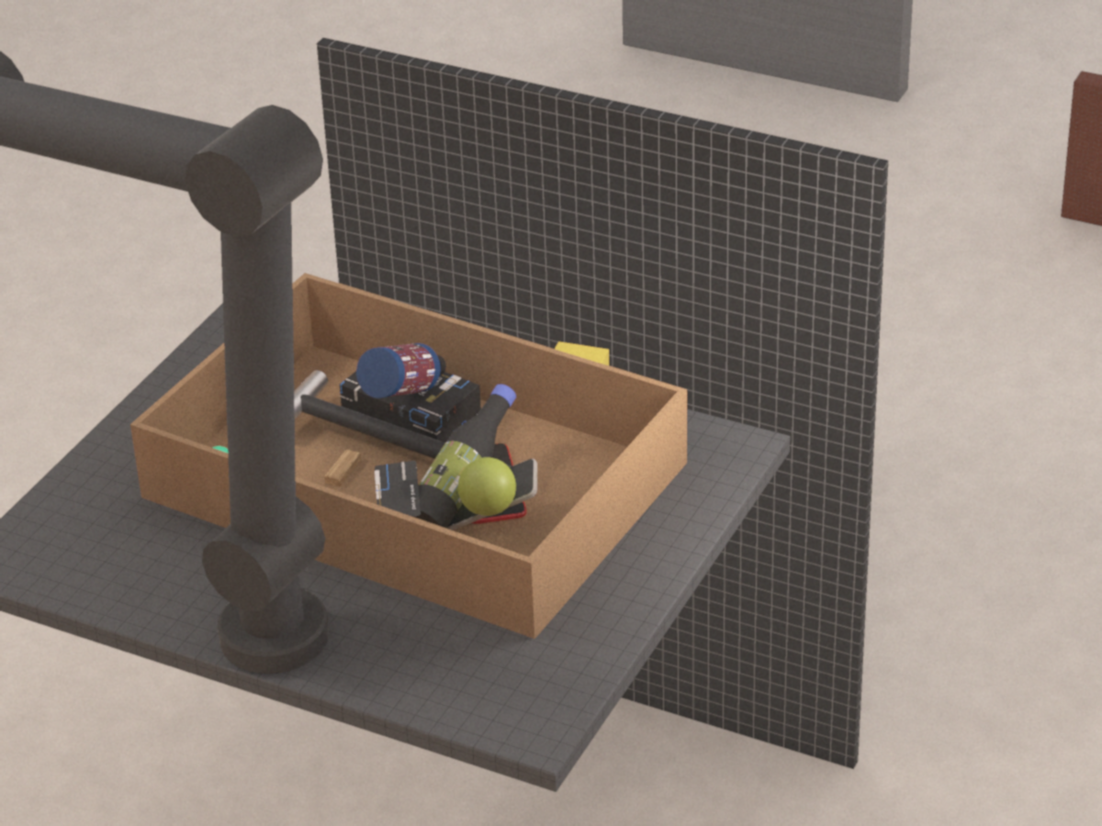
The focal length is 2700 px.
Input: i need the depth for the point at <27, 483>
Report lengths in cm. Reply in plain English.
Output: The camera is 502cm from the point at <27, 483>.
Input: I'd like the distance from the camera to the card at <398, 487>. Report lengths in cm. Reply in plain English.
Output: It's roughly 343cm from the lens.
Input: quick q: the bottle at <399, 370> under 550cm from the cam?
Output: Yes.
Input: Tell me the distance from the viewpoint to the block at <342, 468>. Report lengths in cm. Reply in plain English.
Output: The depth is 356cm.
Input: I want to know how far the point at <275, 517> is from the camera. Report lengths in cm. Reply in plain English.
Output: Approximately 315cm.
Input: What's nearer the camera in this picture, the point at <202, 139> or the point at <455, 517>? Reply in plain English.
Output: Should be the point at <202, 139>.
Input: For the log: distance between the block at <342, 468> and the point at <275, 517>, in cm? Reply in plain English.
Output: Estimated: 41cm.
